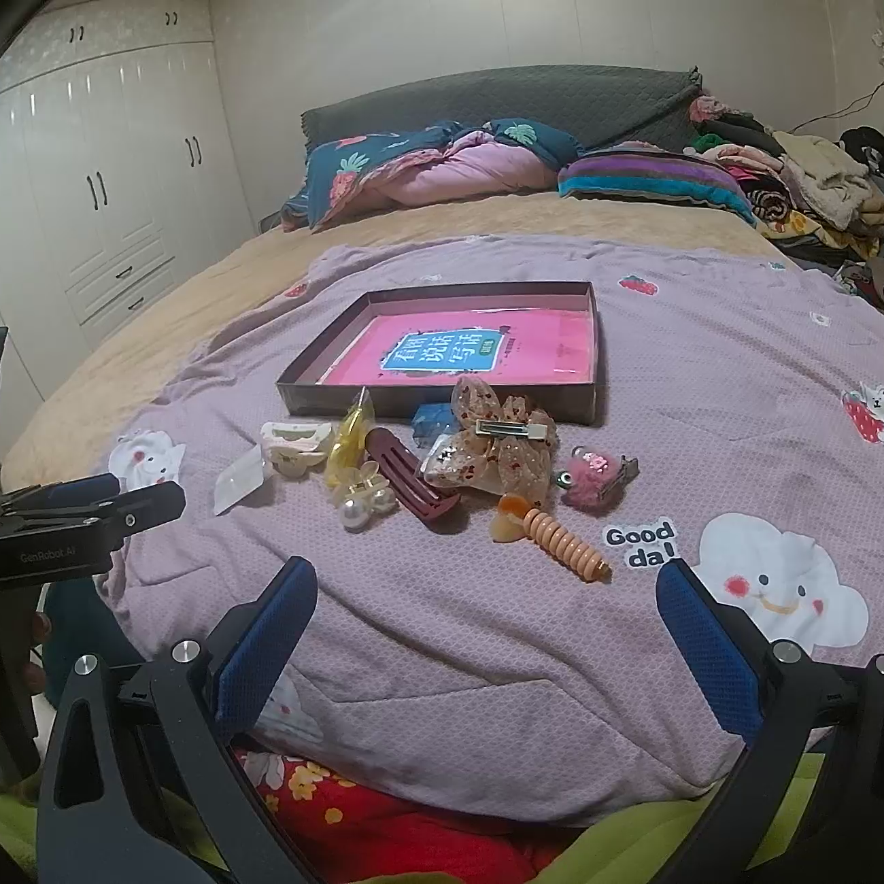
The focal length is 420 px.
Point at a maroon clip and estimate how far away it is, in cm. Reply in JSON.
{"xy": [412, 479], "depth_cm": 30.2}
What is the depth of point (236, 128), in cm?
183.9
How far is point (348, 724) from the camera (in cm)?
21.6
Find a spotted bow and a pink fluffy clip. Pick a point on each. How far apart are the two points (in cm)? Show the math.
Spotted bow: at (504, 434), depth ≈ 27.5 cm
Pink fluffy clip: at (593, 472), depth ≈ 26.2 cm
Gap across the image ≈ 6.1 cm
Depth gap = 27.5 - 26.2 = 1.3 cm
Straight-line distance = √(gap across the image² + depth gap²) = √(6.1² + 1.3²) = 6.2 cm
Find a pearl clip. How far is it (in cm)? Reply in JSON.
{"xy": [361, 500], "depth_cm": 28.0}
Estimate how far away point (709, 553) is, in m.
0.228
